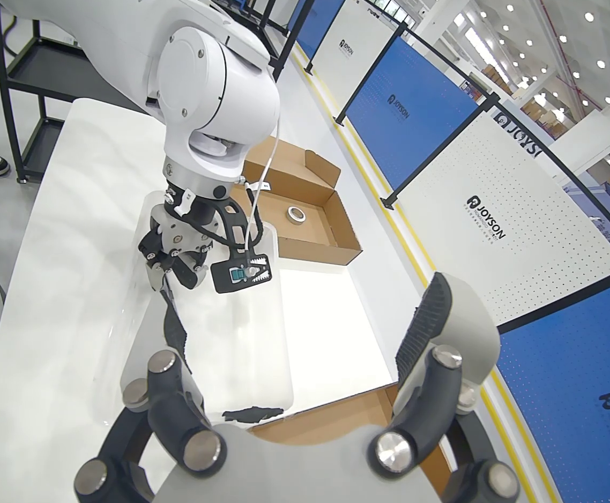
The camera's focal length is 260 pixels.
Which of the point at (101, 173) and the point at (515, 51) is at the greater distance from the camera? Tell me briefly.
My answer is the point at (515, 51).
Which is closer to the camera if you compare the point at (95, 29) and the point at (396, 81)? Tell me briefly.
The point at (95, 29) is closer.
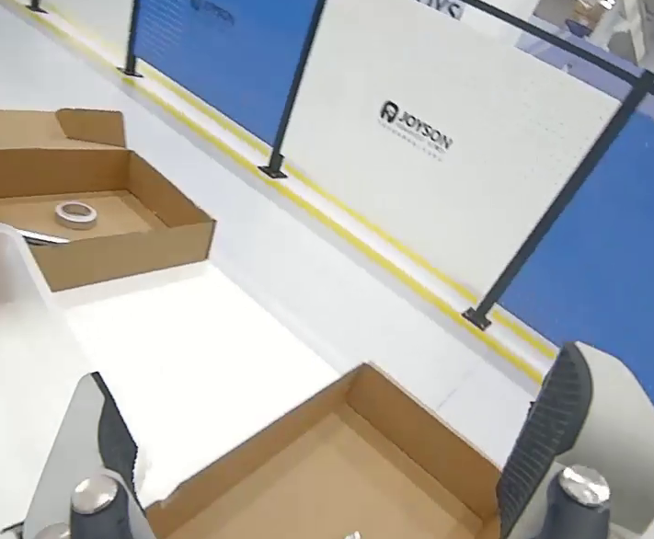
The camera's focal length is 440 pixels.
Which of the point at (174, 134) and the point at (546, 97) is at the greater distance from the camera? Tell me briefly.
My answer is the point at (174, 134).
Which is closer to the camera if you compare the point at (169, 8) and the point at (116, 241)? Tell me briefly.
The point at (116, 241) is closer.
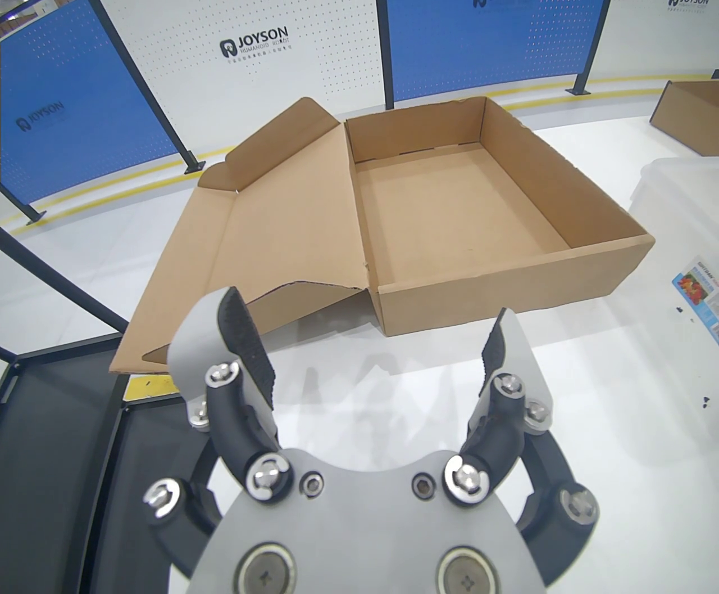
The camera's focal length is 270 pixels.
Which of the point at (94, 232) and the point at (451, 208) is at the greater distance from the camera? Tell me briefly.
My answer is the point at (94, 232).
Which is closer to the camera if you compare the point at (250, 201) and the point at (588, 430)? Tell me briefly.
The point at (588, 430) is closer.
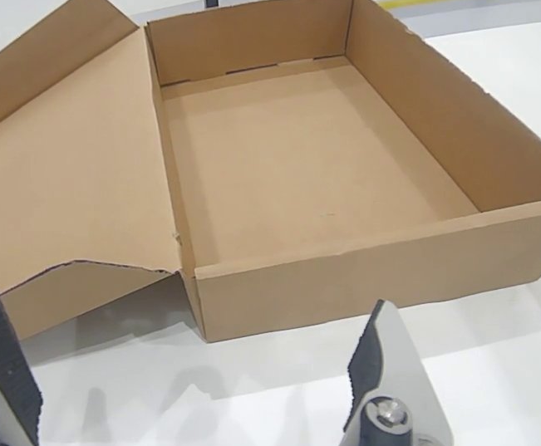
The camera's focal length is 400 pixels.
Which of the point at (349, 19) and the point at (203, 209) is at the greater distance from the camera? Tell me briefly.
My answer is the point at (349, 19).
Which is closer to the camera if you compare the point at (255, 208) and the point at (369, 306)? Tell me briefly.
The point at (369, 306) is closer.
